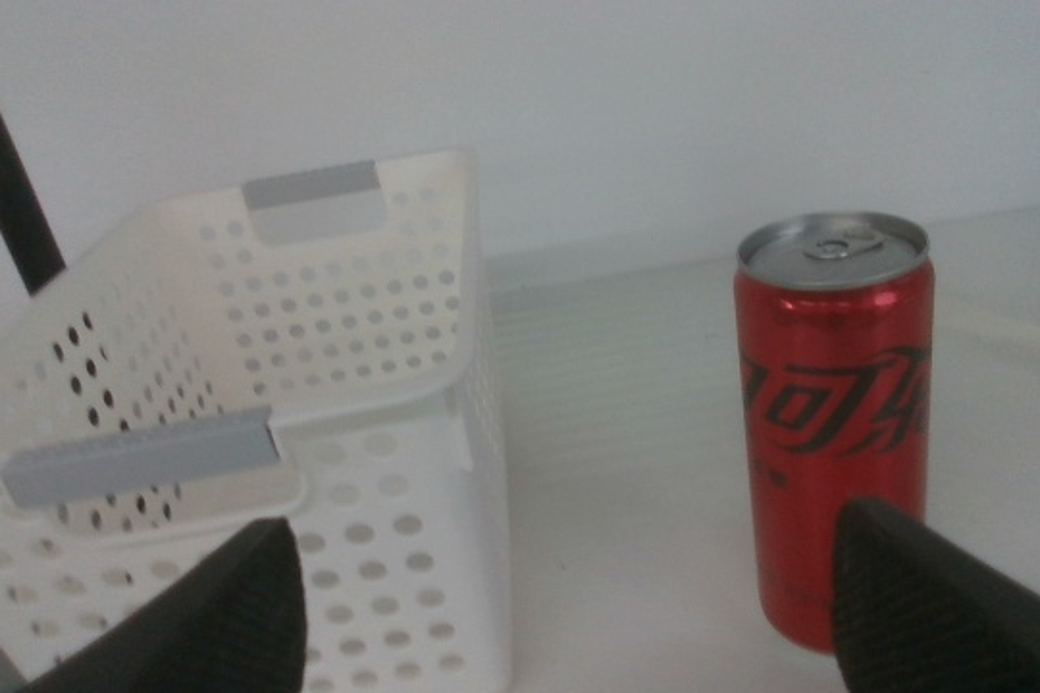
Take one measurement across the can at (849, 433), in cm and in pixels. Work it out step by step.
True span ~ 5.4 cm
Edges: (746, 433), (927, 433)
Span in the image = 927 - 746 = 181 px
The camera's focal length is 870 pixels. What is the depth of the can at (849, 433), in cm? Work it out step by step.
Depth = focal length * true span / span in the image = 870 * 5.4 / 181 = 26.0 cm
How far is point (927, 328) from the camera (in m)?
0.26
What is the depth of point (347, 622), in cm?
27.6
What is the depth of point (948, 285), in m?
0.53
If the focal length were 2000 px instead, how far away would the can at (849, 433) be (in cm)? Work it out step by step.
Depth = focal length * true span / span in the image = 2000 * 5.4 / 181 = 59.7 cm
